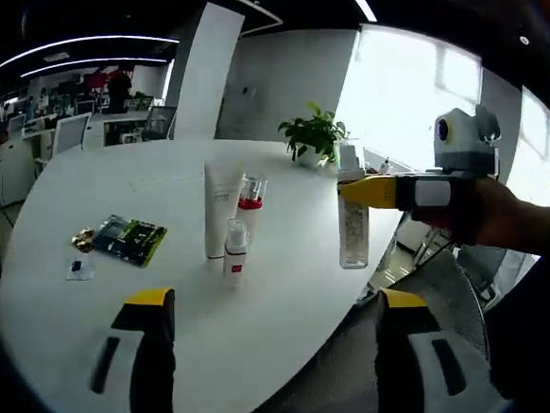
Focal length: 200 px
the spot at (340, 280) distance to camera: 36.8 cm
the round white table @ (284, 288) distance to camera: 32.4 cm
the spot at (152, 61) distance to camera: 361.8 cm
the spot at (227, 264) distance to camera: 26.8 cm
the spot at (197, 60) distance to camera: 208.7 cm
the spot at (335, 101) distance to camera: 228.1 cm
